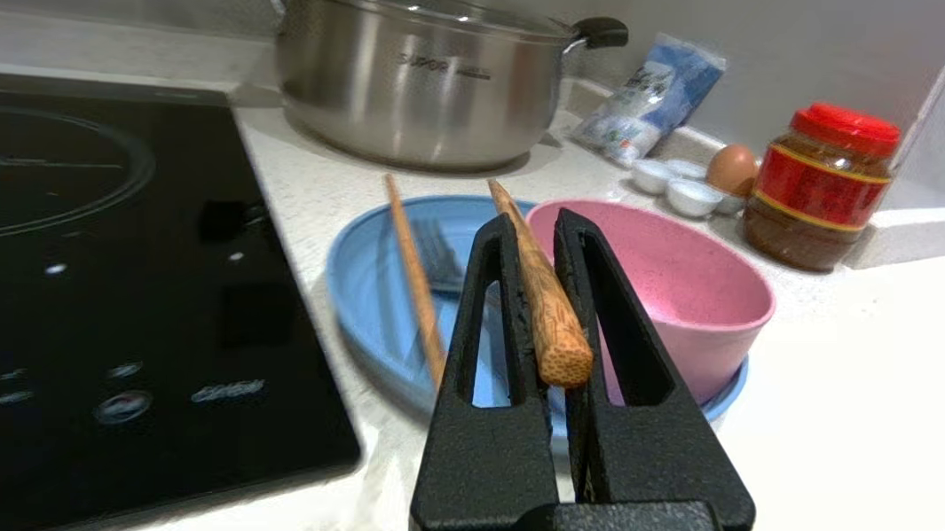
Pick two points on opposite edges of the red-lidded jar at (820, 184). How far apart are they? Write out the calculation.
True span: about 12.1 cm
Edge pixels: (787, 265), (851, 111)
Apparent span = sqrt((851 - 787)^2 + (265 - 111)^2) = 167 px
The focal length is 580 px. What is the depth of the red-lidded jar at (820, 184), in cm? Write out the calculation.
Depth = focal length * true span / apparent span = 580 * 12.1 / 167 = 42.0 cm
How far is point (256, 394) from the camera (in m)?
0.20
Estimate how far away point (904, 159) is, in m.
0.46
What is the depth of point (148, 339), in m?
0.22
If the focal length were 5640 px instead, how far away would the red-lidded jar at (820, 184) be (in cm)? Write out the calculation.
Depth = focal length * true span / apparent span = 5640 * 12.1 / 167 = 408.6 cm
